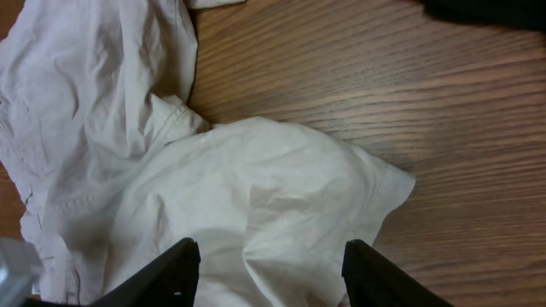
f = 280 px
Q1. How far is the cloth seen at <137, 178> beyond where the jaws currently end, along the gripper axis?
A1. 20.0 cm

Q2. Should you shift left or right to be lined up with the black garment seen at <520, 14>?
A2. Right

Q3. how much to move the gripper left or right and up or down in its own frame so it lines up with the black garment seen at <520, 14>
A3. Right 19.6 cm, up 8.0 cm

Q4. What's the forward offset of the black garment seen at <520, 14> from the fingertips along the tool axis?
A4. 17.2 cm

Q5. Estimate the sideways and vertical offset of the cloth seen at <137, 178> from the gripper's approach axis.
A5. Left 15.2 cm, down 8.6 cm

